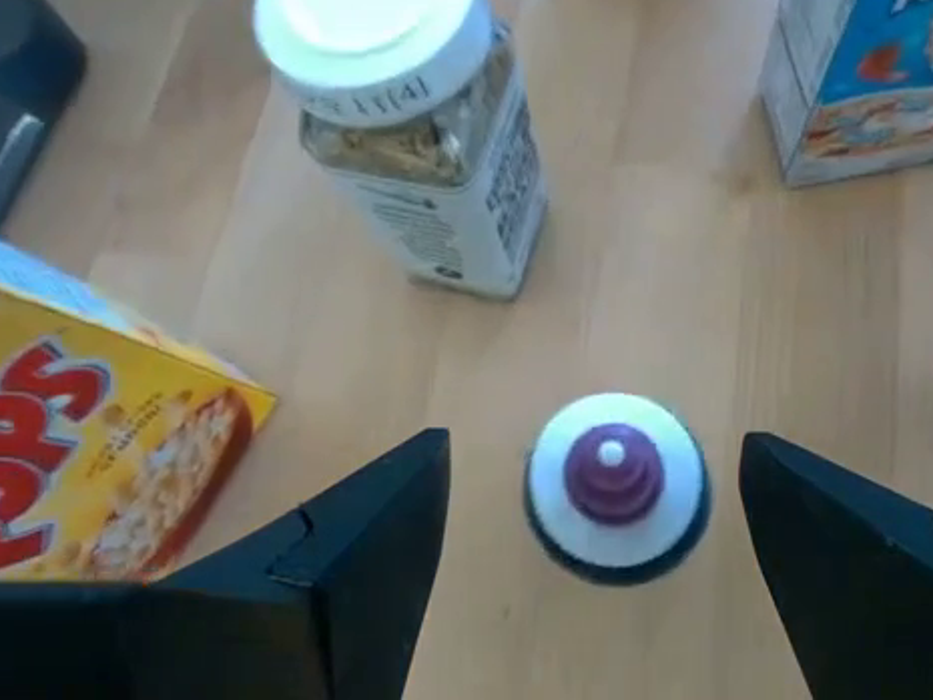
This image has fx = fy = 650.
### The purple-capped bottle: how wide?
2.9 centimetres

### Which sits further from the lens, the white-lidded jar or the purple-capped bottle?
the white-lidded jar

